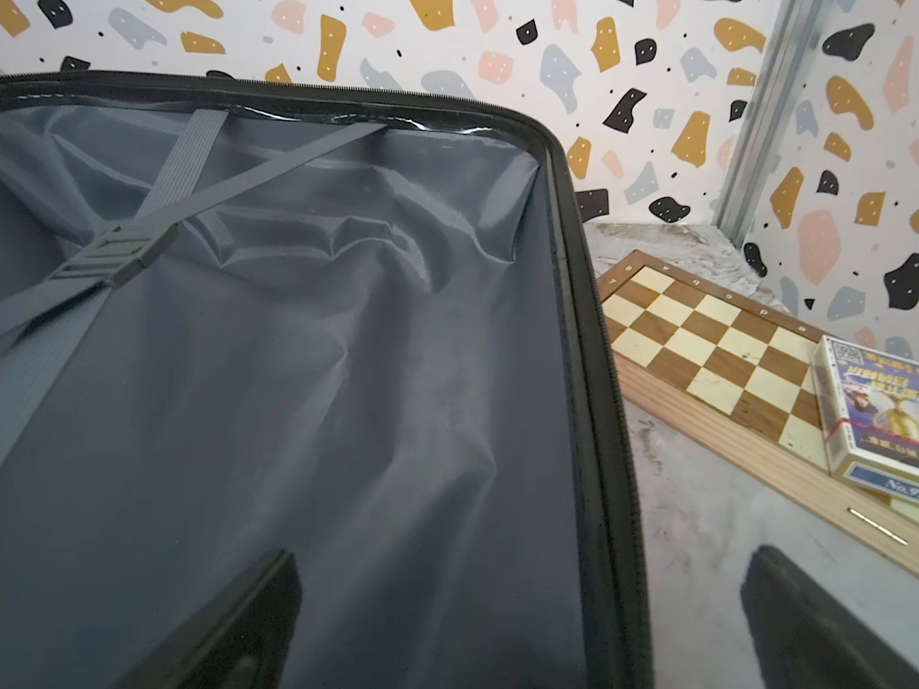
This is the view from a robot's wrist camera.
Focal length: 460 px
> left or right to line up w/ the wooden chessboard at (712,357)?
right
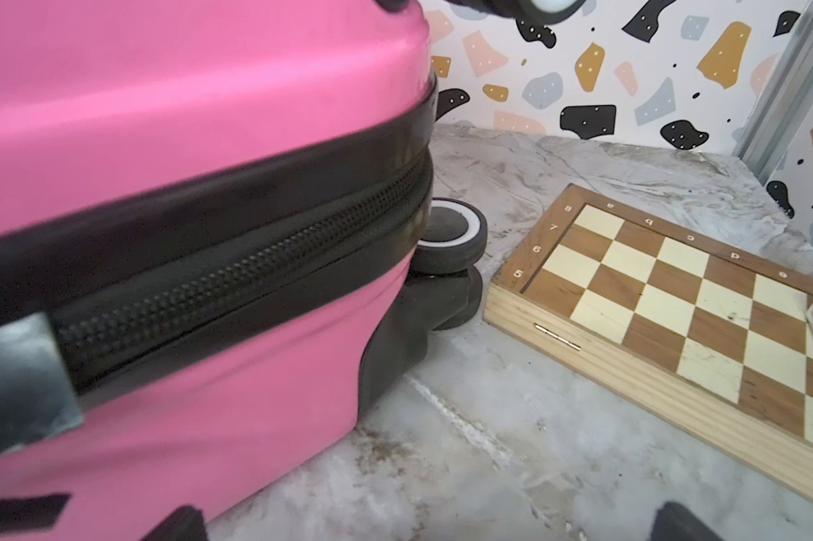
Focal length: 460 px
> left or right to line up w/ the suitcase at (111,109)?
left
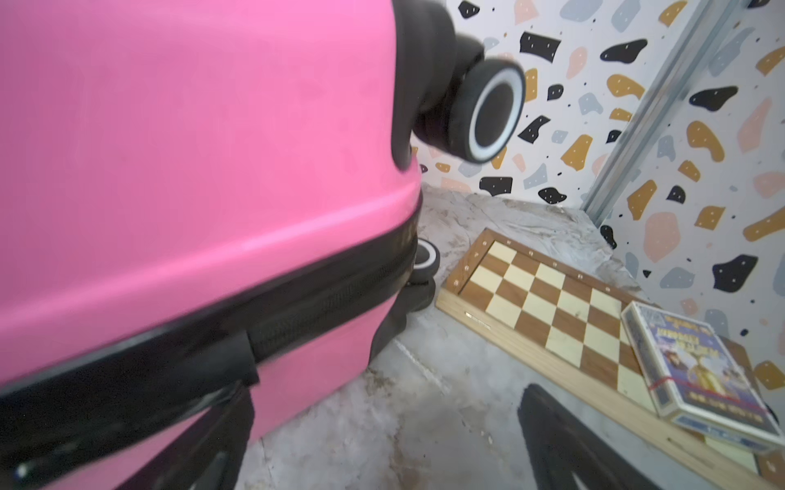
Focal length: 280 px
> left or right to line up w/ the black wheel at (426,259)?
right
